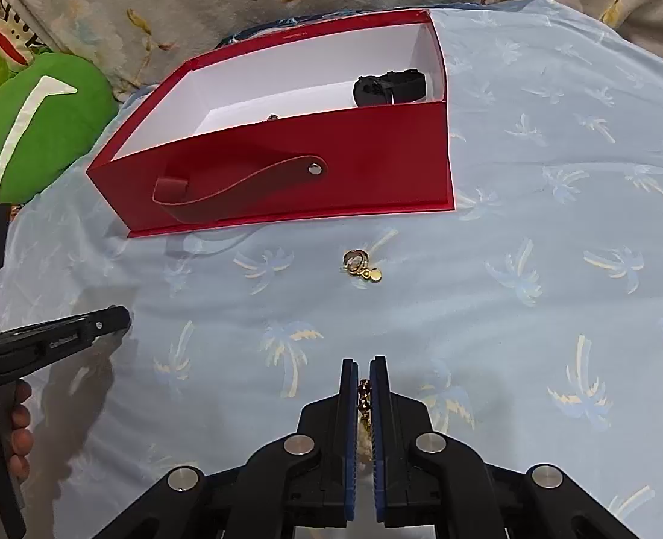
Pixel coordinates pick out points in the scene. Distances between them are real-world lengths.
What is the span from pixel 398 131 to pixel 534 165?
5.55 inches

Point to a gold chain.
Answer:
[364,405]

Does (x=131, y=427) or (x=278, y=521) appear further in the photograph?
(x=131, y=427)

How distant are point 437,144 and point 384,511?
223mm

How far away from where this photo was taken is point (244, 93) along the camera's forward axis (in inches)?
18.40

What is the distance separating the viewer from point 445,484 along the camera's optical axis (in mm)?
64

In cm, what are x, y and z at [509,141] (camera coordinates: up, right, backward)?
(12.1, 16.3, -30.6)

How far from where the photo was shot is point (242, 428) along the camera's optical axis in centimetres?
20.6

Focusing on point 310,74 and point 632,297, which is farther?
point 310,74

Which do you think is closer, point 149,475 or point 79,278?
point 149,475

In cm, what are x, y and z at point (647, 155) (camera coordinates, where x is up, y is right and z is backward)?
(11.7, 30.9, -25.8)

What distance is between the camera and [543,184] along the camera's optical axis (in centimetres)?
26.5

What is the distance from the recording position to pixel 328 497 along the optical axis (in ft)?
0.216

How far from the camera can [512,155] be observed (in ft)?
0.968

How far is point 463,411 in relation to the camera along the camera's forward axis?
0.594ft

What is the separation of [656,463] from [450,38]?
0.520 metres

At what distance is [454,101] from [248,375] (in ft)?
1.130

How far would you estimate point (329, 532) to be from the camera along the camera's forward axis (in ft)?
0.514
